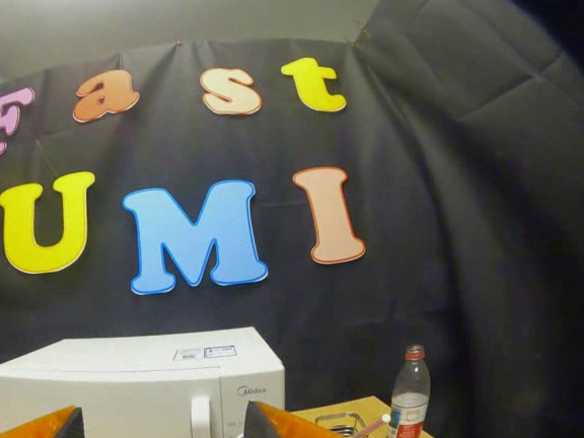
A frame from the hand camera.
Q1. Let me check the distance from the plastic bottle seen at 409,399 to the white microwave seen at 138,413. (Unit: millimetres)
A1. Close to 371 millimetres.

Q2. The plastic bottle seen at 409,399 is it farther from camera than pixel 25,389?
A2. Yes.

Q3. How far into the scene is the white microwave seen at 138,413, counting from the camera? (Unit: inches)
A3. 10.7 inches.

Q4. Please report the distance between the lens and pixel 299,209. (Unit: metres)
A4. The camera is 0.869 metres from pixel 299,209.

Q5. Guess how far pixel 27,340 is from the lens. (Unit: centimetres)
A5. That's 59.4 centimetres.

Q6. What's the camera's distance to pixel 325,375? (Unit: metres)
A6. 0.736 metres or so.

